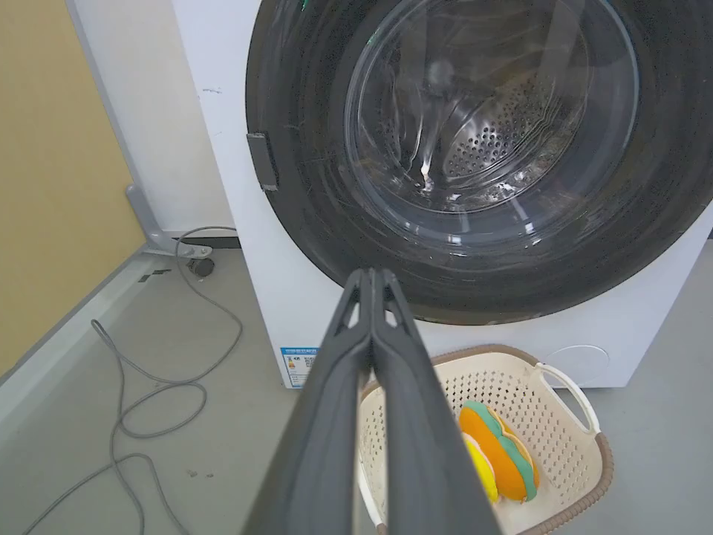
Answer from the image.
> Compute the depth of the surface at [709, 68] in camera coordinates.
About 11.2 inches.
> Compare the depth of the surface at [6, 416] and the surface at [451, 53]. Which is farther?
The surface at [6, 416].
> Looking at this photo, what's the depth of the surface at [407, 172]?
Approximately 18.0 inches.
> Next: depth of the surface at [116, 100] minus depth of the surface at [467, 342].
About 14.0 inches further away.
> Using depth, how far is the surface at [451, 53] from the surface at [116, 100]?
It comes to 36.2 inches.
